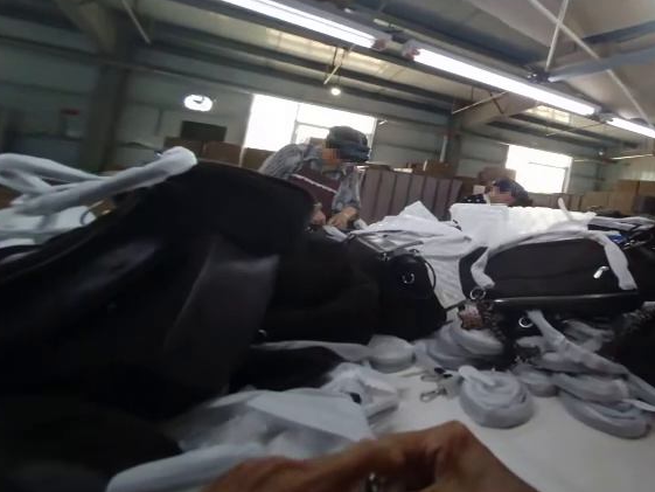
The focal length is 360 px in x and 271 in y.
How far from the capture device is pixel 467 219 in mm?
1050

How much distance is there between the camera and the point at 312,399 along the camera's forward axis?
0.461m

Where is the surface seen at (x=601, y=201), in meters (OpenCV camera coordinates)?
(4.662, -0.878, 5.281)

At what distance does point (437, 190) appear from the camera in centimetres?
486.4

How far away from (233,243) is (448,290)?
50.8 cm

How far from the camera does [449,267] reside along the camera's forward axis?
895 mm

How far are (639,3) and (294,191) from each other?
1.145 m

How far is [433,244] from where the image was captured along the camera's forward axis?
2.389ft

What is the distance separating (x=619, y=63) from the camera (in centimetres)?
104.1

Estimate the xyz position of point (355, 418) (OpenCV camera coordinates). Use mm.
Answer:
(37, 227, 438)

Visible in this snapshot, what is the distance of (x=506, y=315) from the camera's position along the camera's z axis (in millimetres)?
625

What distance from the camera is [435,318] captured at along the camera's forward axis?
708 mm

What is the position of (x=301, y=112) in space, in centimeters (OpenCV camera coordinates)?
(-49.6, -296.1, 623.7)

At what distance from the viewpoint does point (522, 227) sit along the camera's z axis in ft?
3.115
